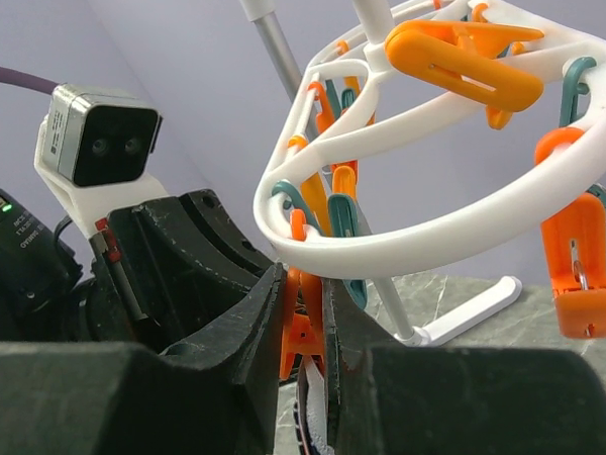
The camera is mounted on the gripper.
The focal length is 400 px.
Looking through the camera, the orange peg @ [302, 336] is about 15 cm away.
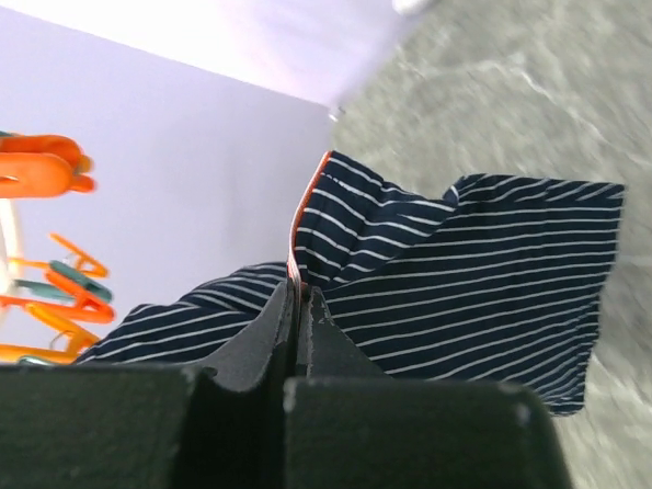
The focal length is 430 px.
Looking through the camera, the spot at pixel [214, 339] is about 16 cm away.
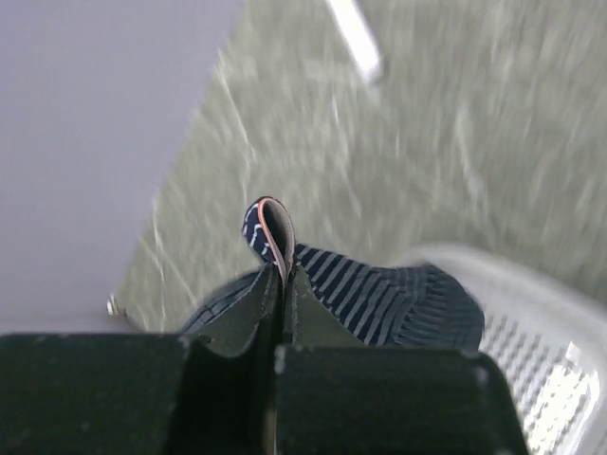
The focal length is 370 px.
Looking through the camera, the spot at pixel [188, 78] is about 57 cm away.
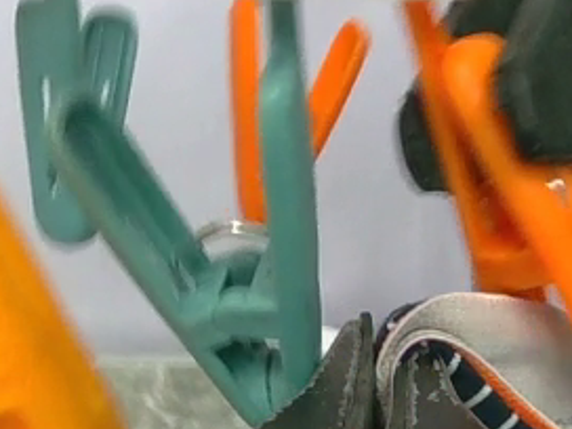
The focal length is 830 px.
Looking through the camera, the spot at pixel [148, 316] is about 73 cm away.
